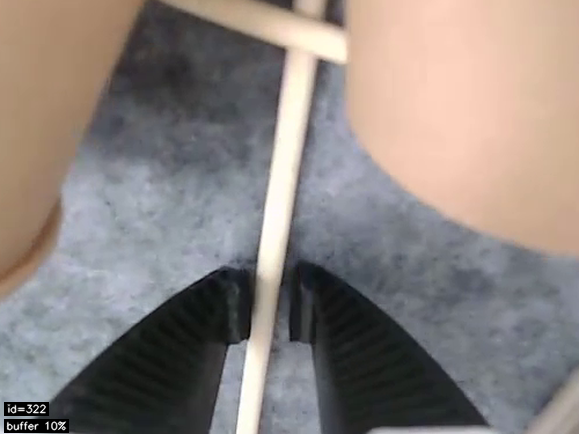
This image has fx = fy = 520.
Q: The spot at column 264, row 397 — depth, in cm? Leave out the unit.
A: 14.0
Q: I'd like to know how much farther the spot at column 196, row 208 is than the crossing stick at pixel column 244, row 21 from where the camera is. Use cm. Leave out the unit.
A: 2.8
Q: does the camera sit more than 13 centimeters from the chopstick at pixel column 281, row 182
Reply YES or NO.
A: NO.
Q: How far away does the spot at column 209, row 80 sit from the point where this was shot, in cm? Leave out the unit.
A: 9.9
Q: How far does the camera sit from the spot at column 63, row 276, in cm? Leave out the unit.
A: 12.2
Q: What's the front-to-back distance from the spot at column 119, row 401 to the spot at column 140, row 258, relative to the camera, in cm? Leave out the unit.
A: 3.3
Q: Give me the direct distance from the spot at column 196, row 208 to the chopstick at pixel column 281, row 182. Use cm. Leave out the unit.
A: 2.2
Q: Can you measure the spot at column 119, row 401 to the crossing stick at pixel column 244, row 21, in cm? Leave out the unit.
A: 6.5
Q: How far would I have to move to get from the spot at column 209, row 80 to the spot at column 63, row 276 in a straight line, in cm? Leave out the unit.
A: 5.9
